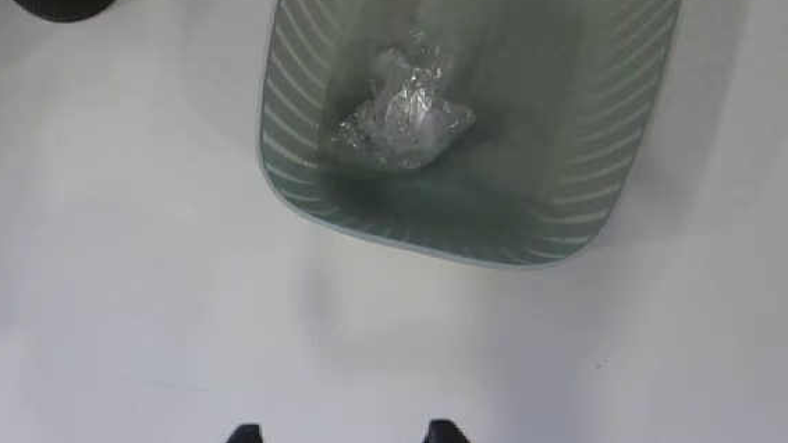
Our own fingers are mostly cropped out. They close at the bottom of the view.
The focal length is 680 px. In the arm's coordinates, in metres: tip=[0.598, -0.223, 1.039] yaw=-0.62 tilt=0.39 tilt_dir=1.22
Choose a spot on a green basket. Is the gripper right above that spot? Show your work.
Green basket: at (454, 199)
Spot straight below the gripper: (379, 320)
Error right in the picture ≈ 0.039 m
Error up in the picture ≈ 0.064 m
Picture right, in the arm's axes = (cos(yaw), sin(yaw)) = (cos(-0.62), sin(-0.62)) = (0.814, -0.581)
Picture up, in the arm's axes = (-sin(yaw), cos(yaw)) = (0.581, 0.814)
Move = error right · picture right + error up · picture up = 0.039 · (0.814, -0.581) + 0.064 · (0.581, 0.814) = (0.069, 0.029) m
New position = tip + move = (0.598, -0.223) + (0.069, 0.029) = (0.667, -0.194) m
Length of the move = √(0.069² + 0.029²) = 0.075 m
Lined up (within 0.02 m)? 0.075 ≥ 0.02, so no
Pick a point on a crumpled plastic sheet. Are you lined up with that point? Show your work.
Crumpled plastic sheet: at (401, 114)
Spot straight below the gripper: (379, 320)
Error right in the picture ≈ 0.012 m
Error up in the picture ≈ 0.102 m
Picture right, in the arm's axes = (cos(yaw), sin(yaw)) = (cos(-0.62), sin(-0.62)) = (0.814, -0.581)
Picture up, in the arm's axes = (-sin(yaw), cos(yaw)) = (0.581, 0.814)
Move = error right · picture right + error up · picture up = 0.012 · (0.814, -0.581) + 0.102 · (0.581, 0.814) = (0.069, 0.076) m
New position = tip + move = (0.598, -0.223) + (0.069, 0.076) = (0.667, -0.147) m
Length of the move = √(0.069² + 0.076²) = 0.103 m
Lined up (within 0.02 m)? 0.103 ≥ 0.02, so no
